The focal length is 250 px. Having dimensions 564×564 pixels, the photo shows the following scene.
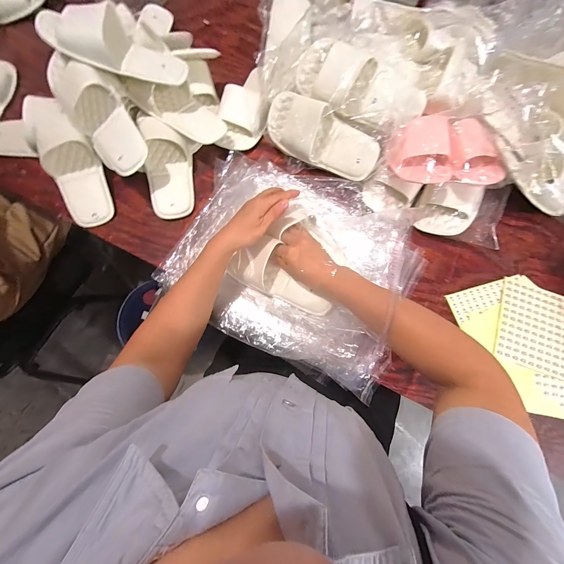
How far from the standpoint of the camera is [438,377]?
0.303 meters

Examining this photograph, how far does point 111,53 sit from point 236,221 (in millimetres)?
360

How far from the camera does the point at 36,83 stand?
644 millimetres

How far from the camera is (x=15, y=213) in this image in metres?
0.699

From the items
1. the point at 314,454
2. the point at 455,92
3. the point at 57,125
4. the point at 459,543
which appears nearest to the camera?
the point at 459,543

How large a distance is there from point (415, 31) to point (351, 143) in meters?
0.228

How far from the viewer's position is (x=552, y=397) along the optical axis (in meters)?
0.446

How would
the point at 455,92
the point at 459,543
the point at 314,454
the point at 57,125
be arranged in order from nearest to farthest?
the point at 459,543 < the point at 314,454 < the point at 455,92 < the point at 57,125

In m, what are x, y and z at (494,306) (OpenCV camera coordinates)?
(0.406, 0.047, 0.484)

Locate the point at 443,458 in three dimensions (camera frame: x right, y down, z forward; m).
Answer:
(0.155, 0.170, 0.242)

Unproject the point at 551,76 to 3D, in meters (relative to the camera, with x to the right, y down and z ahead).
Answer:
(0.492, -0.376, 0.462)

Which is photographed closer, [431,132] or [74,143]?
[431,132]

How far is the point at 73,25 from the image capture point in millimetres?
394

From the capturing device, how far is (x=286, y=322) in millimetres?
463

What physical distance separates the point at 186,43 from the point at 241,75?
0.146 m

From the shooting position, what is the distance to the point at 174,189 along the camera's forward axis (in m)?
0.533

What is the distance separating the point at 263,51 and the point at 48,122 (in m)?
0.475

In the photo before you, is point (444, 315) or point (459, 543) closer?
point (459, 543)

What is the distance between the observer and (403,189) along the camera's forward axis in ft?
1.663

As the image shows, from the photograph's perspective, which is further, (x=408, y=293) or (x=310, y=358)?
(x=408, y=293)

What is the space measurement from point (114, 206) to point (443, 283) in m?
0.686

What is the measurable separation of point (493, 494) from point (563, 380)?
1.384ft

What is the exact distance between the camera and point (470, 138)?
1.441 feet
